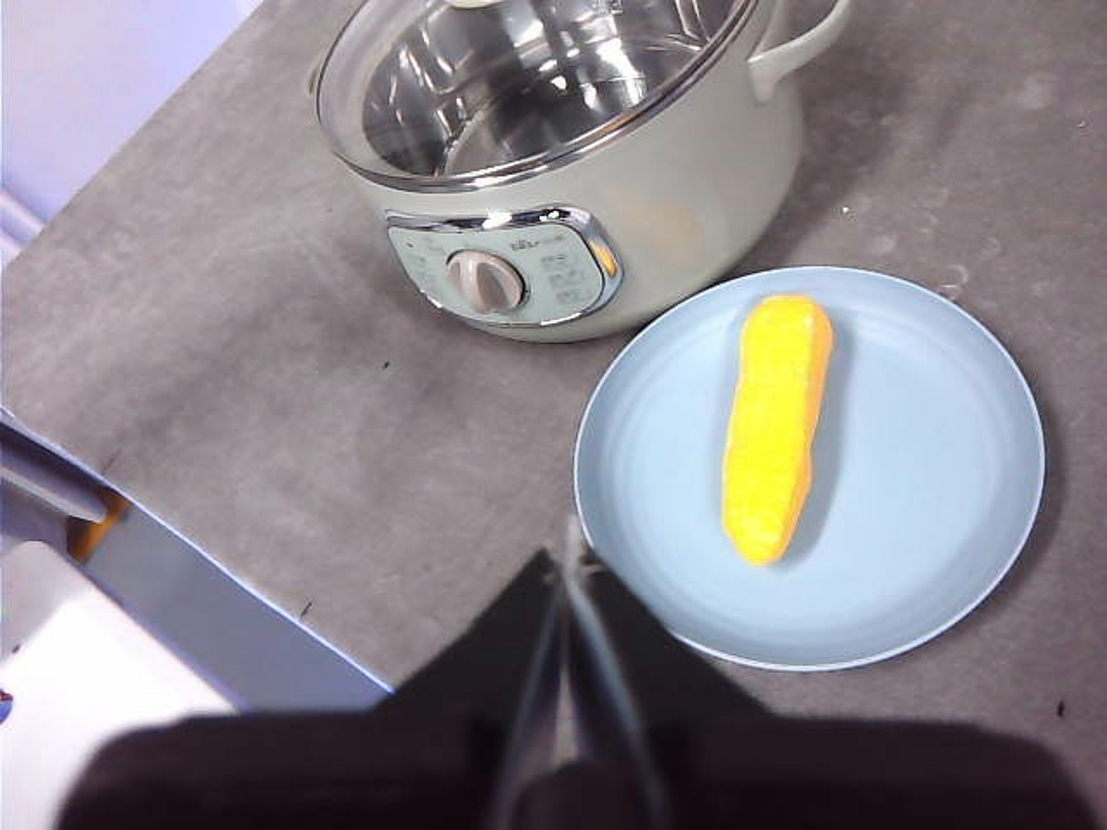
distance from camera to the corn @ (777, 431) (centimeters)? 33.6 cm
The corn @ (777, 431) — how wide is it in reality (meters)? 0.036 m
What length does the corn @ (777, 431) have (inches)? 5.0 in
